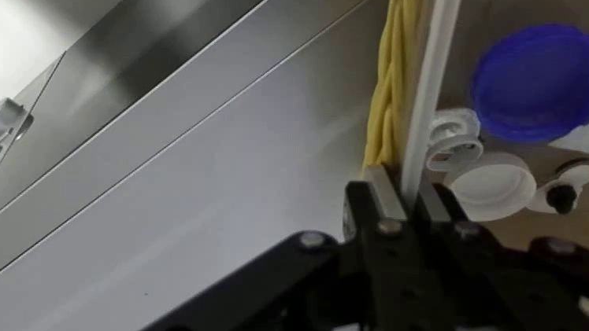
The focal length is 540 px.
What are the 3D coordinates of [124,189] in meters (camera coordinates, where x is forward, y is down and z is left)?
(0.244, 0.011, 0.078)

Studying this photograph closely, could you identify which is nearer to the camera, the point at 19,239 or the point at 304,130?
the point at 304,130

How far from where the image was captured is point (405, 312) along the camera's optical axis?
0.094 m

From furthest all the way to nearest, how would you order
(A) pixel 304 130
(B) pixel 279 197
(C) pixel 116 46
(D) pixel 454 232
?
(C) pixel 116 46 → (B) pixel 279 197 → (A) pixel 304 130 → (D) pixel 454 232

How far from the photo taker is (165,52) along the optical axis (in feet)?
0.793

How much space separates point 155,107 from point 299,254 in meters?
0.125

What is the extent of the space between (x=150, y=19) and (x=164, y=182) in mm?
117

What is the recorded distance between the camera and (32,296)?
0.278 meters

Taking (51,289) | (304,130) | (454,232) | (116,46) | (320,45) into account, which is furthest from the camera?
(116,46)

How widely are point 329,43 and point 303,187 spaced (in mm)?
73

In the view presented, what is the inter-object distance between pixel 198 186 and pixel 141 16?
5.77 inches

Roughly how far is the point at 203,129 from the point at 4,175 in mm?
135

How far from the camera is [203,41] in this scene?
216mm

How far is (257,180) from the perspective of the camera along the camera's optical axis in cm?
24.9

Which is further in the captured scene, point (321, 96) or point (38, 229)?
point (38, 229)

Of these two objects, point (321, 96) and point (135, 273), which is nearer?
point (321, 96)

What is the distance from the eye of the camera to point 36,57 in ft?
1.514

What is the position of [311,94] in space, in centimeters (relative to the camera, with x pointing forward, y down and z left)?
(22.5, -3.0, -0.7)

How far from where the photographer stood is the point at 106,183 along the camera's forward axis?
24.2 cm

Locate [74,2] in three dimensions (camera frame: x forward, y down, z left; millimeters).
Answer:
(437, -136, 183)

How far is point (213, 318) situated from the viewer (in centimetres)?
9.9

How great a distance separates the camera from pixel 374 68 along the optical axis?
0.725 feet

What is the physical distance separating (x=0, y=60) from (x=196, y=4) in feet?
0.944
